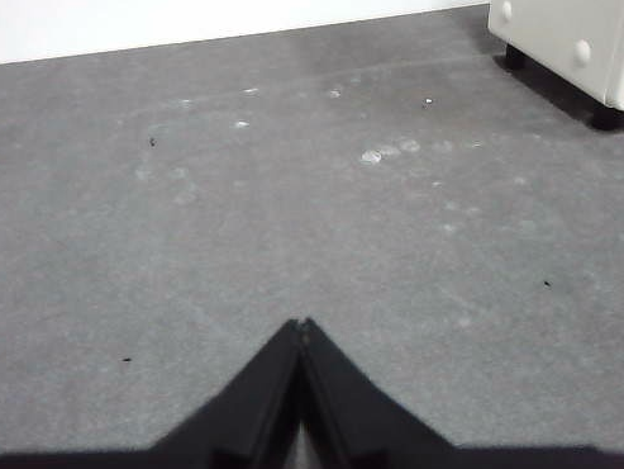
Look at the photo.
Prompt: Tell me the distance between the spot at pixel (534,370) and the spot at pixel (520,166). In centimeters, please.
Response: Looks like 18.9 centimeters.

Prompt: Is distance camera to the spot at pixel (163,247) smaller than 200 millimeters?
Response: No.

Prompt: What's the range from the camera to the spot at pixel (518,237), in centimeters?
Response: Somewhere near 34.4 centimeters.

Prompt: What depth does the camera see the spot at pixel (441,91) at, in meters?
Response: I'd say 0.528 meters.

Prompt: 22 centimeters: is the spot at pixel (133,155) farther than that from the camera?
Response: Yes.

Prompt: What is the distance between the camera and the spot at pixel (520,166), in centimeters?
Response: Maybe 41.0 centimeters.

